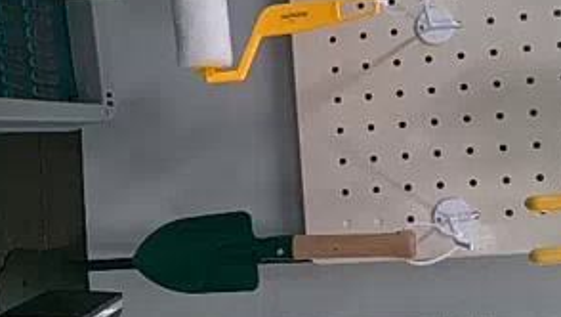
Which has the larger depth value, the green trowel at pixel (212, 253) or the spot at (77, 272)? the spot at (77, 272)
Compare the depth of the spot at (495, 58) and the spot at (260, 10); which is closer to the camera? the spot at (495, 58)
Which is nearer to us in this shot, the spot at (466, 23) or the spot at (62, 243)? the spot at (466, 23)
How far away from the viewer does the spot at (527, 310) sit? 372 millimeters
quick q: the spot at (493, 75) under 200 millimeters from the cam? no
